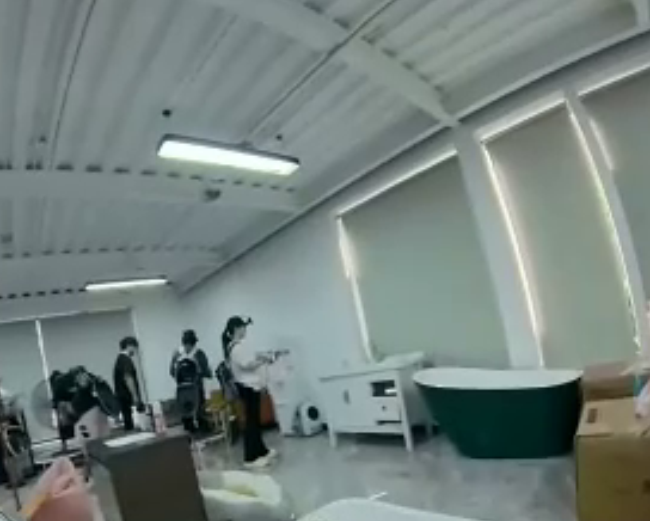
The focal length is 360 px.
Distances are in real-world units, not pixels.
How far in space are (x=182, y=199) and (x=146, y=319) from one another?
2349mm

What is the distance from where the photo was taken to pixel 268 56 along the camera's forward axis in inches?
90.77

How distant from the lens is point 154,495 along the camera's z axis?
1.51 metres

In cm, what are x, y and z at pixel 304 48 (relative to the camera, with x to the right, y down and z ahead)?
(-10.0, -140.0, 233.9)

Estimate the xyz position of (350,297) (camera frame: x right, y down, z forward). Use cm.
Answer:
(28.9, 41.3, 414.5)

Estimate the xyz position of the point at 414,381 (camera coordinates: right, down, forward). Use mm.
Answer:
(752, 955, 2833)

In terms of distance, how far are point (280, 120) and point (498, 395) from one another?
8.727ft

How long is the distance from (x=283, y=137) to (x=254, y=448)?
299.0 centimetres

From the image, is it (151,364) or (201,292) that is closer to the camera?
(151,364)

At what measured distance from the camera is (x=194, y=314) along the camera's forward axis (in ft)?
16.84

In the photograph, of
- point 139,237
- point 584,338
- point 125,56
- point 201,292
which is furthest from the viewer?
point 201,292

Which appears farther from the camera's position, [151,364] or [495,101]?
[151,364]

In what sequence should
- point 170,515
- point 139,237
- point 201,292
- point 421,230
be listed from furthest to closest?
point 201,292
point 139,237
point 421,230
point 170,515

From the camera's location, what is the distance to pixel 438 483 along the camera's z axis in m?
2.12

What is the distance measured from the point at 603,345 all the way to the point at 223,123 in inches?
136.58

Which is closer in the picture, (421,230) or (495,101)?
(495,101)

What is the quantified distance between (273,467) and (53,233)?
3.43 m

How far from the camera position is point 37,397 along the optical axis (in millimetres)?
3466

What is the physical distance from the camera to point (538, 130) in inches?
117.11

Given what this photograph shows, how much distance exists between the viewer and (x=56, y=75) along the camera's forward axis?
1.77 metres

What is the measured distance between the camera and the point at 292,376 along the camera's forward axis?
15.057 ft

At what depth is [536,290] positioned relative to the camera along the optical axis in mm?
2970

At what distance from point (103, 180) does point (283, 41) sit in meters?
1.83
